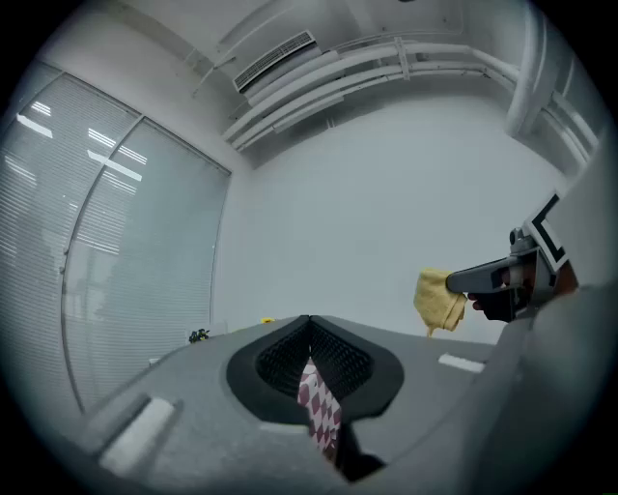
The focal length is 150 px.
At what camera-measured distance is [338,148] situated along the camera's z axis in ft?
3.824

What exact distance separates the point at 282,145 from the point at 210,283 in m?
1.777

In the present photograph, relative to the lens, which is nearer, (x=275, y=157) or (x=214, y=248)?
(x=214, y=248)

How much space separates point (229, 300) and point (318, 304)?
0.819 metres

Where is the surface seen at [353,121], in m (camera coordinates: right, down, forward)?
(0.456, -1.264, 1.176)

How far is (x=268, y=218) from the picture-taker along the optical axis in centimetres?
133.7

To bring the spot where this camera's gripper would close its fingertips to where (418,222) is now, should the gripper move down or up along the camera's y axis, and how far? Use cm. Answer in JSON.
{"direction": "up", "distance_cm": 18.9}

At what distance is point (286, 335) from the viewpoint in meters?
0.077

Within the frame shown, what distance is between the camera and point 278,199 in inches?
53.21

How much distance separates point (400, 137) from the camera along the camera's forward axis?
896 mm

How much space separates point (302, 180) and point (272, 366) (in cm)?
138.4

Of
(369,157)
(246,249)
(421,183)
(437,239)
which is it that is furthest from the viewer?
(246,249)

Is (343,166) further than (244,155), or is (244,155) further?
(244,155)

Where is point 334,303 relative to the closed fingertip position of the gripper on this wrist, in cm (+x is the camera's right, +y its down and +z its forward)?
(15.2, 30.4, 75.4)

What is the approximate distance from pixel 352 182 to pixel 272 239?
2.629ft

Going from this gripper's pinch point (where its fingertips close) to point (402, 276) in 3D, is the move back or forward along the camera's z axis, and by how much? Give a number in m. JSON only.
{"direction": "forward", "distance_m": 0.609}

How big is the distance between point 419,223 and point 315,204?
0.742 m

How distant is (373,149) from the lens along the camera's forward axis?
99.7 cm

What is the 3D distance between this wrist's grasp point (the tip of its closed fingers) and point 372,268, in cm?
79.6

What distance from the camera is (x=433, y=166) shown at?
2.417ft

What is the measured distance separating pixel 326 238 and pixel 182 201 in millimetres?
1213

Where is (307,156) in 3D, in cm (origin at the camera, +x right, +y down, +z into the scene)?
(-1.4, -91.1, 134.1)

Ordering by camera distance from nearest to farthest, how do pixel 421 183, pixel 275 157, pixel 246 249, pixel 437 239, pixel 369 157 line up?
1. pixel 437 239
2. pixel 421 183
3. pixel 369 157
4. pixel 246 249
5. pixel 275 157

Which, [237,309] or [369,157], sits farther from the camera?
[237,309]

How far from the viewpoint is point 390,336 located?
0.068 m

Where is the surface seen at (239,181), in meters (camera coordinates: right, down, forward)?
(-0.810, -0.761, 1.538)

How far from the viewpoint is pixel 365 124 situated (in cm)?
110.0
